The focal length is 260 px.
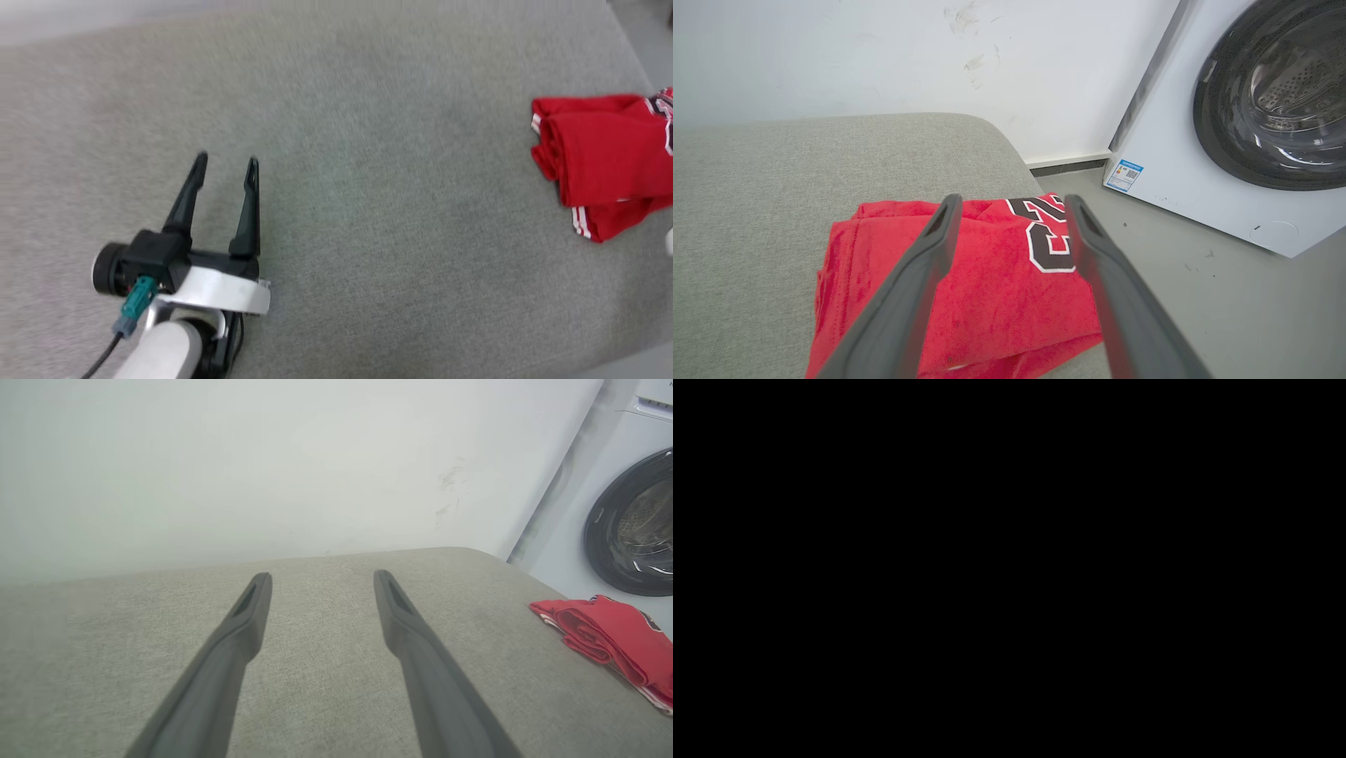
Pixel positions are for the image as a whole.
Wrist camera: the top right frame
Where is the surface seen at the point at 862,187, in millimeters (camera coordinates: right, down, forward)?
(-149, 2, 261)

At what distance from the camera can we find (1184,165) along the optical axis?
0.72m

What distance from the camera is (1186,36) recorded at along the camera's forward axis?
550 millimetres

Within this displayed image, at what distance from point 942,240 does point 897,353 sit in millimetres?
34

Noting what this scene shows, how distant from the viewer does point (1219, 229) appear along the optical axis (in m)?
0.82

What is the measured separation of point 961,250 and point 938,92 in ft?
1.57

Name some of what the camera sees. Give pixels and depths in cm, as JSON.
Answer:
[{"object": "white wall", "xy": [829, 51], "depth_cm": 45.3}, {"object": "washing machine", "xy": [1224, 158], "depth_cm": 64.7}]

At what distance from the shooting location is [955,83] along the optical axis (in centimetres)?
57.4

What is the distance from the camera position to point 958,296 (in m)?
0.17

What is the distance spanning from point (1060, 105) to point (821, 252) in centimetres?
65.5

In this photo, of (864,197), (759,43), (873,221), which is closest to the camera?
(873,221)

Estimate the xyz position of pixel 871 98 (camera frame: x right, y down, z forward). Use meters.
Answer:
(-0.284, -0.183, 0.531)

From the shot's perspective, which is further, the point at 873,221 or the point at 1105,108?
the point at 1105,108

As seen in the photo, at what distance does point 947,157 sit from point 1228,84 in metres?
0.64

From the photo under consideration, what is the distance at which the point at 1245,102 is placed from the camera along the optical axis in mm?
574

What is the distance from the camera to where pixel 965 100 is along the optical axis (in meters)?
0.61

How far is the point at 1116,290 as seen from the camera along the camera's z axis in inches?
2.66

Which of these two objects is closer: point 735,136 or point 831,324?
point 831,324
